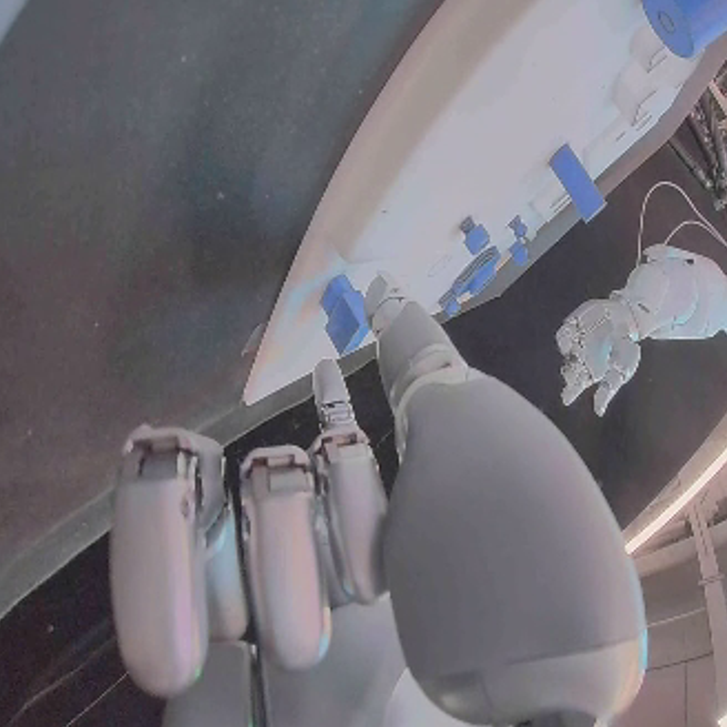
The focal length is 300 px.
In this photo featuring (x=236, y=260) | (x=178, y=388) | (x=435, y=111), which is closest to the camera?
(x=435, y=111)

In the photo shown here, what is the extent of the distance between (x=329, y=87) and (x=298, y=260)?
58 millimetres

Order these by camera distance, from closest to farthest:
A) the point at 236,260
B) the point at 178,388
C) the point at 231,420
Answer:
the point at 236,260
the point at 178,388
the point at 231,420

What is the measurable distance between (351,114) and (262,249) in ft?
0.152

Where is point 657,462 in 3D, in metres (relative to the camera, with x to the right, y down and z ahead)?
(1.243, 0.299, 0.837)

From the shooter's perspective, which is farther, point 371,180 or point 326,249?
point 326,249

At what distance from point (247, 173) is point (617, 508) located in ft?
4.874

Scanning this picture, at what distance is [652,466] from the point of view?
84.6 cm

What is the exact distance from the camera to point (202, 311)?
4.05 inches

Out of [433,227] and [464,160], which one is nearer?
[464,160]

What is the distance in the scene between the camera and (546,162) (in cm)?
14.1

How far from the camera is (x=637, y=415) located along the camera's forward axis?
86.8cm

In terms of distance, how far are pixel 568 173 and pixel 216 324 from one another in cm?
18.8

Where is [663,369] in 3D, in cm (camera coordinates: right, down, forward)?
(119.8, -3.1, 81.2)

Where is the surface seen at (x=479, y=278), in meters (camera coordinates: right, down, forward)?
(0.118, -0.074, 0.293)

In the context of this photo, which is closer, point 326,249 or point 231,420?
point 326,249

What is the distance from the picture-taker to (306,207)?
100 millimetres

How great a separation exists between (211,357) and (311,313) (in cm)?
5.4

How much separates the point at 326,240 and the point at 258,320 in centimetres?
4.7

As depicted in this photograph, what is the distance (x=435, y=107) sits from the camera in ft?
0.235

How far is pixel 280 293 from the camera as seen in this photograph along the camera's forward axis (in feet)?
0.429

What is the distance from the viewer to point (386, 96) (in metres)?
0.075

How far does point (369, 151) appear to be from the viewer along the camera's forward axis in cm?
8.5
